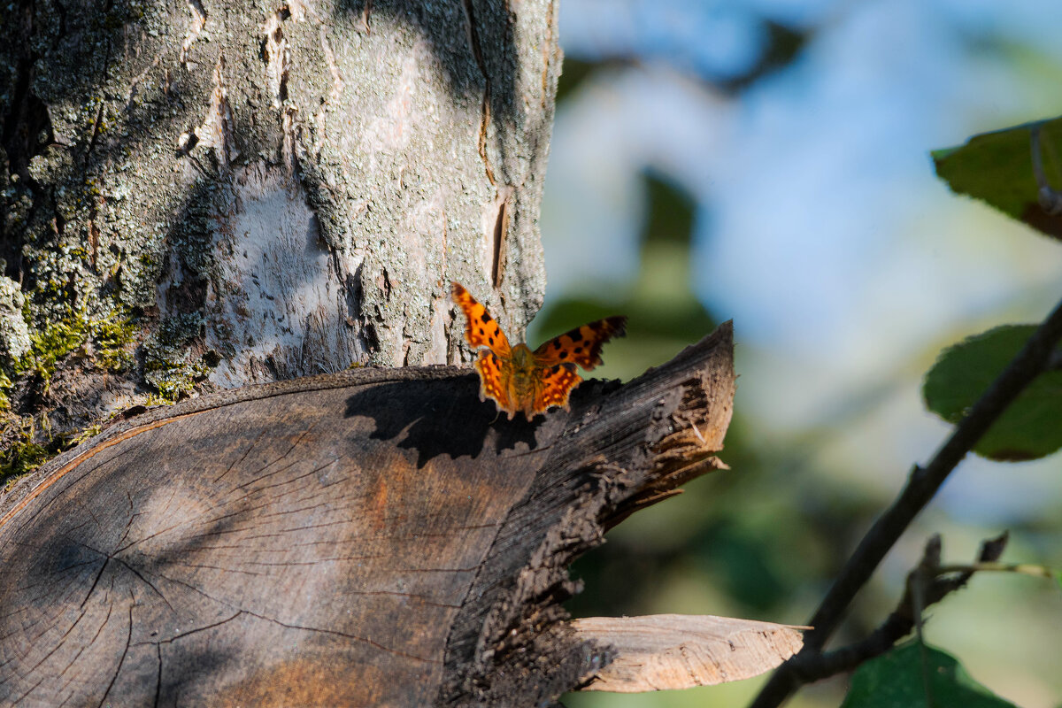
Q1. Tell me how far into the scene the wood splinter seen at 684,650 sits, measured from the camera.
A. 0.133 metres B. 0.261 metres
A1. B.

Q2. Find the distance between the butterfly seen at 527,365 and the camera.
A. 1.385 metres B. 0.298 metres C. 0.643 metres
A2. B.

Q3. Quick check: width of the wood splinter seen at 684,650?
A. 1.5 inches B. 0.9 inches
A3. B.

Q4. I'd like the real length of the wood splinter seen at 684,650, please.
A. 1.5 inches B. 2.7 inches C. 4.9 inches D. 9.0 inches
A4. B.

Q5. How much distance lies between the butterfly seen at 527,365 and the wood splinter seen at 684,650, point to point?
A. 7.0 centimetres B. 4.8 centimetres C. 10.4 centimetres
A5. C.

